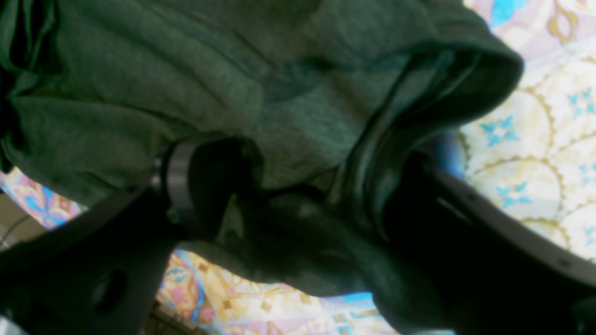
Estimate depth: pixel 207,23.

9.9cm

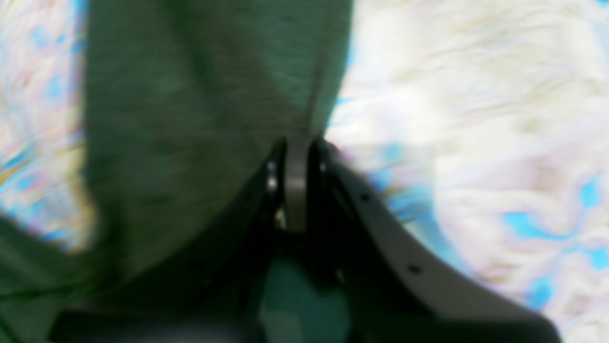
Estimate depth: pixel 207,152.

12.7cm

